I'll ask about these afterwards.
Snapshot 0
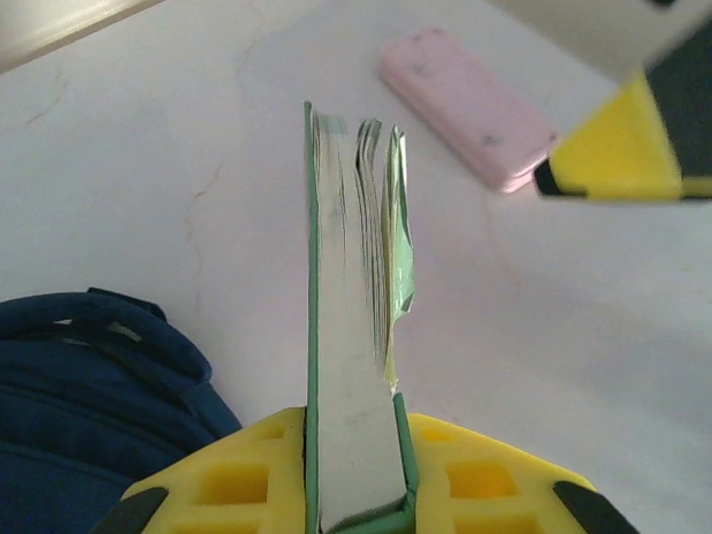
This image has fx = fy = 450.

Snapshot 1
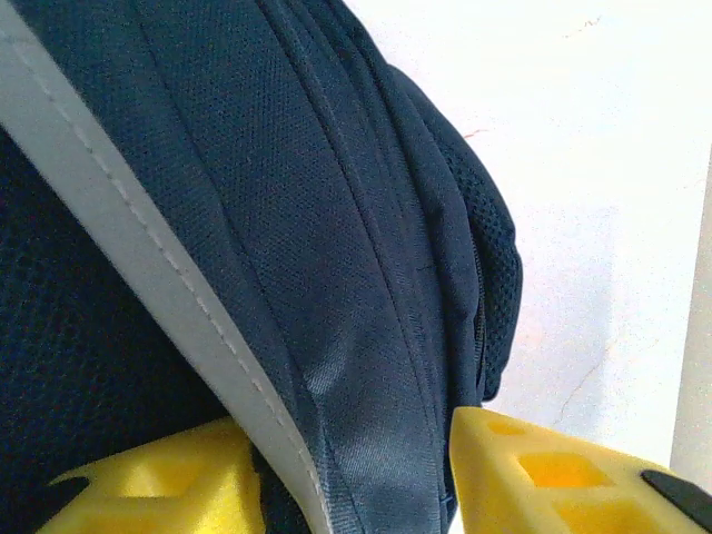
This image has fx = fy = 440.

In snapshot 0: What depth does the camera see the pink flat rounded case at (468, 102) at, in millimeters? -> 443 millimetres
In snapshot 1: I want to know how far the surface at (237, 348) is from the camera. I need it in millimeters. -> 68 millimetres
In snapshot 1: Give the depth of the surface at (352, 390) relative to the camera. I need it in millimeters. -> 91 millimetres
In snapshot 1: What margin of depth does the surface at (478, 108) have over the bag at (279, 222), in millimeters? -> 176 millimetres
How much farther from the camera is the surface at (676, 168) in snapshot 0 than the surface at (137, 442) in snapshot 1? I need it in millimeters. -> 61 millimetres
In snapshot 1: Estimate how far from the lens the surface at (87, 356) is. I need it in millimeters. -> 69 millimetres
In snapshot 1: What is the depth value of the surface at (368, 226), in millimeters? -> 100 millimetres
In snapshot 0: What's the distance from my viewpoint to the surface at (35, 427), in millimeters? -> 228 millimetres
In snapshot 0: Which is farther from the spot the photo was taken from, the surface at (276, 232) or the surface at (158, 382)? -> the surface at (276, 232)
